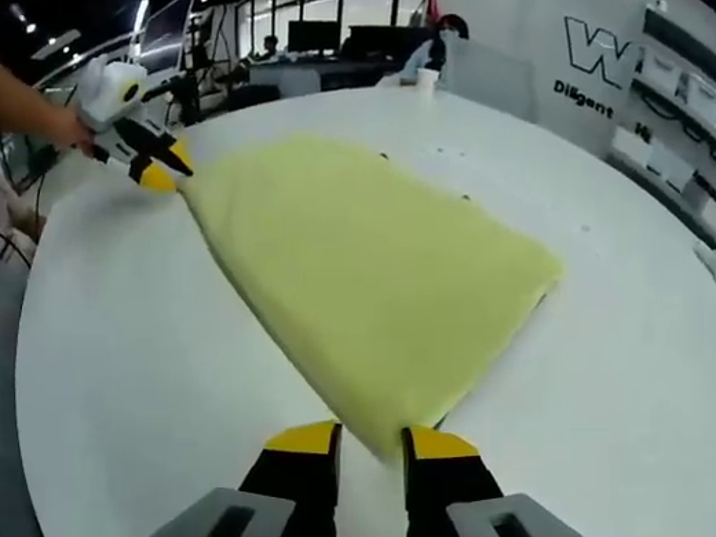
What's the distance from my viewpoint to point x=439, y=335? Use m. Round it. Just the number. 0.14
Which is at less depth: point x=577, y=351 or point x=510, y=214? point x=577, y=351
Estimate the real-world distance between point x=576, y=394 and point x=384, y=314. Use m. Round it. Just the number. 0.14
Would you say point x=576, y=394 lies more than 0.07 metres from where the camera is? Yes
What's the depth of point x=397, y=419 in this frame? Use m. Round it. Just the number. 0.11
